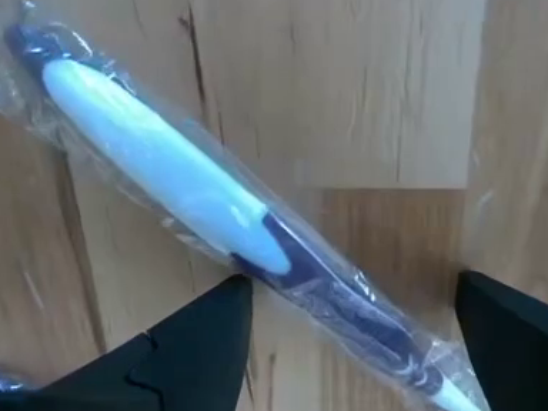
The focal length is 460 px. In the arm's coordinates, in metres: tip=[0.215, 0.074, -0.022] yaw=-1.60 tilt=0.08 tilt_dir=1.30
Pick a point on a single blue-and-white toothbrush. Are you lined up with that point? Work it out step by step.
Single blue-and-white toothbrush: at (197, 210)
Where the gripper would land: (365, 287)
Offset right in the picture ≈ -0.034 m
Offset up in the picture ≈ 0.024 m
Picture right, in the arm's axes = (cos(yaw), sin(yaw)) = (cos(-1.60), sin(-1.60)) = (-0.029, -1.000)
Picture up, in the arm's axes = (-sin(yaw), cos(yaw)) = (1.000, -0.029)
Move = offset right * picture right + offset up * picture up = -0.034 * (-0.029, -1.000) + 0.024 * (1.000, -0.029) = (0.025, 0.033) m
New position = tip + move = (0.215, 0.074) + (0.025, 0.033) = (0.240, 0.107) m
Distance to move = sqrt(0.025^2 + 0.033^2) = 0.041 m
Lined up (within 0.02 m)? 0.041 >= 0.02, so no
